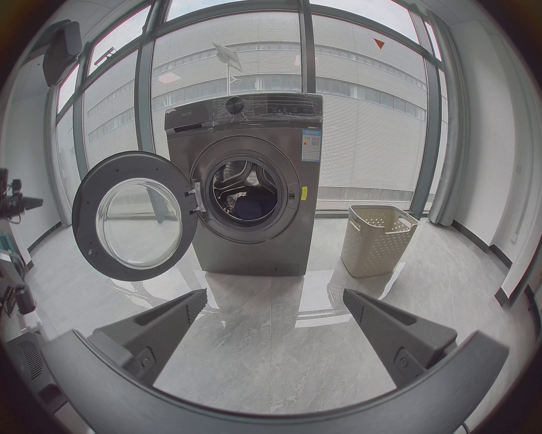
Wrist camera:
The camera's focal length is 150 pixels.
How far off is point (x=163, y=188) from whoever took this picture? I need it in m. Around 0.421 m.
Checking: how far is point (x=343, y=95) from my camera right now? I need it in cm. Around 90.8 cm.
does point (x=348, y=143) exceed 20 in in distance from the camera Yep.
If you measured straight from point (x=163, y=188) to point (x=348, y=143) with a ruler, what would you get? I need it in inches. Around 53.1 in.
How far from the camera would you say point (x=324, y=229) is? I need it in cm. Around 120.6 cm.
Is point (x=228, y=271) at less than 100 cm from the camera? Yep.
